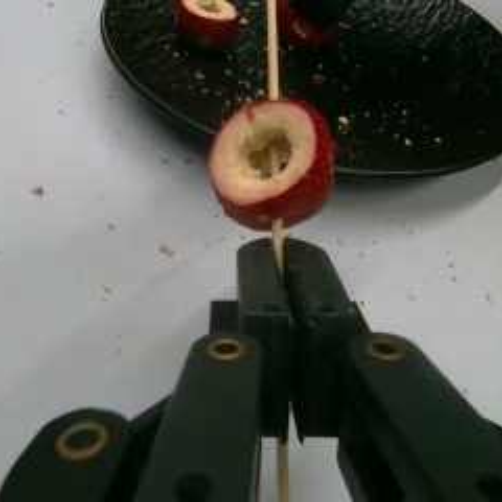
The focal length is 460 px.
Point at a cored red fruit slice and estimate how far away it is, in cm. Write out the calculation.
Pixel: (281, 124)
Edges: (210, 164), (331, 164)
Apparent span = 331 - 210 = 121 px
Real span ~ 2.5 cm
Depth = focal length * real span / apparent span = 460 * 2.5 / 121 = 9.5 cm
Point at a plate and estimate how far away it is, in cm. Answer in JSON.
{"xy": [417, 84], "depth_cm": 22.6}
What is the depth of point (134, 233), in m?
0.161
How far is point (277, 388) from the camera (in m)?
0.078
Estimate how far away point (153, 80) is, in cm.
18.4
